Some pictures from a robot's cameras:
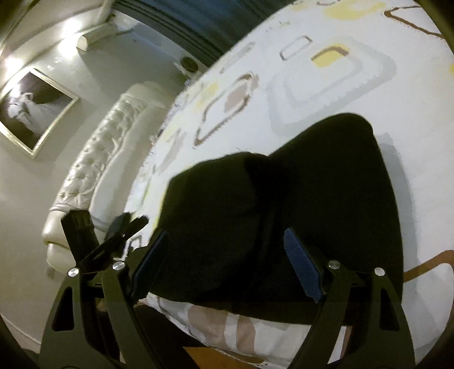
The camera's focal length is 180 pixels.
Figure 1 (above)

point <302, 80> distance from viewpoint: 26.7 cm
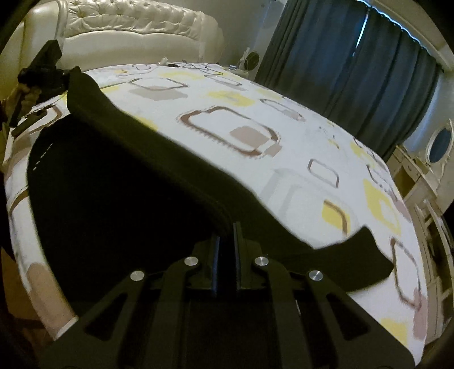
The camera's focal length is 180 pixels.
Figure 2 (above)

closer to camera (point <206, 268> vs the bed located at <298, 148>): point <206, 268>
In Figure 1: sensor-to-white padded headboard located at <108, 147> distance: 118.6 cm
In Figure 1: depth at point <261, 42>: 61.7 cm
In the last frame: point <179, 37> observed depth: 101.1 cm
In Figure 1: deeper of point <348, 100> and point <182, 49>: point <182, 49>
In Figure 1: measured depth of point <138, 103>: 147.5 cm
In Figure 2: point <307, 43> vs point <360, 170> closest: point <360, 170>
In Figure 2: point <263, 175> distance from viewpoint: 34.4 cm
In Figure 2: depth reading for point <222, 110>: 56.1 cm
